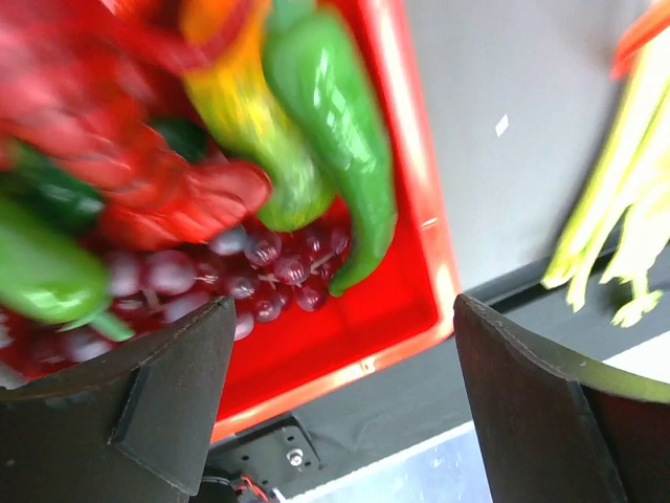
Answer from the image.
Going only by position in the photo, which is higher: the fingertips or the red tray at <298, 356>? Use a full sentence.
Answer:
In the photo, the fingertips appear higher than the red tray at <298, 356>.
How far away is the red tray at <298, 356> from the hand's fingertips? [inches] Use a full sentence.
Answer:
The red tray at <298, 356> sits 3.6 inches from the gripper's fingertips.
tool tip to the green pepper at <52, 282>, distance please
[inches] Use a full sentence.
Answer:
The distance separating the green pepper at <52, 282> from the fingertips is 4.3 inches.
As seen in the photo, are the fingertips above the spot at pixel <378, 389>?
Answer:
Yes.
